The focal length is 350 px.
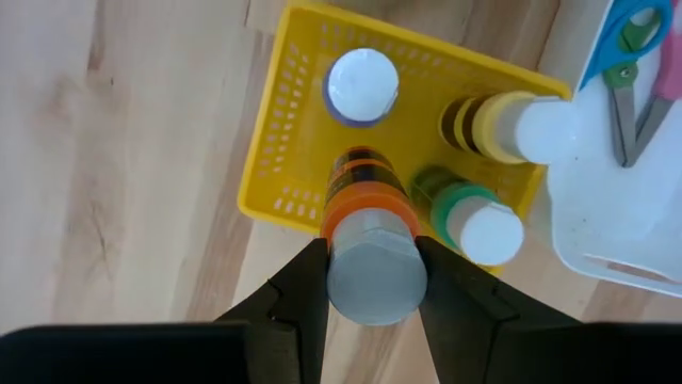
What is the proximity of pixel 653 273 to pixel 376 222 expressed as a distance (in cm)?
27.8

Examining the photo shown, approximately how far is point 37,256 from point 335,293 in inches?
10.98

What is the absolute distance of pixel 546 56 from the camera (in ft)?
0.718

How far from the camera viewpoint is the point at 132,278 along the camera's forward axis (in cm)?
25.7

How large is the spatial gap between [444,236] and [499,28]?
14.9cm

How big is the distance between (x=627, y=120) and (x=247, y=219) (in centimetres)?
26.8

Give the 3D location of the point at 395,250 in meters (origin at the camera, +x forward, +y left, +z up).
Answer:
(0.085, -0.013, -0.013)

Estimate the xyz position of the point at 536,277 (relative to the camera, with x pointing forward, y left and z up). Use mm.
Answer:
(260, -147, -62)

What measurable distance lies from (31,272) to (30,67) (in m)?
0.147

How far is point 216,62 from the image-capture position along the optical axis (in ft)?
0.739

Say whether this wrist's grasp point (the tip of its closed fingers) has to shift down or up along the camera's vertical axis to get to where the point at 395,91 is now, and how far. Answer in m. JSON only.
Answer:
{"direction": "up", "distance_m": 0.059}

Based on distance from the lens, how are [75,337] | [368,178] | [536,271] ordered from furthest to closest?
1. [536,271]
2. [368,178]
3. [75,337]

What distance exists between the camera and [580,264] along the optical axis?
17.5cm

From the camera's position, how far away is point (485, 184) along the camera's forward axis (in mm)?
226

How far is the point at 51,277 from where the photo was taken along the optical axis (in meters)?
0.256

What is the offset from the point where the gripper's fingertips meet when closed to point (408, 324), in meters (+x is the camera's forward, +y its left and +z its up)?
(0.159, -0.041, -0.081)

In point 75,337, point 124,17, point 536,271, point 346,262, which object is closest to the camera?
point 75,337

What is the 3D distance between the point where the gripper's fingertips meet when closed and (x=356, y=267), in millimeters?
25

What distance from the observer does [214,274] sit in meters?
0.257

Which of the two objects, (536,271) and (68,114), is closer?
(68,114)

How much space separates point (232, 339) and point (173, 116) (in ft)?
0.767

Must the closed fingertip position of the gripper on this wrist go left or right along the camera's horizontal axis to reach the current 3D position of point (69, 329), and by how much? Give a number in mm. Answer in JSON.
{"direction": "left", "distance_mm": 38}

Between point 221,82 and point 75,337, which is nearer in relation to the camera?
point 75,337

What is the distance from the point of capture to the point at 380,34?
0.172 metres

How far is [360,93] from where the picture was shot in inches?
5.18

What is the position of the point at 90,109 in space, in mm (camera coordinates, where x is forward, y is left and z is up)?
(230, 171, 58)
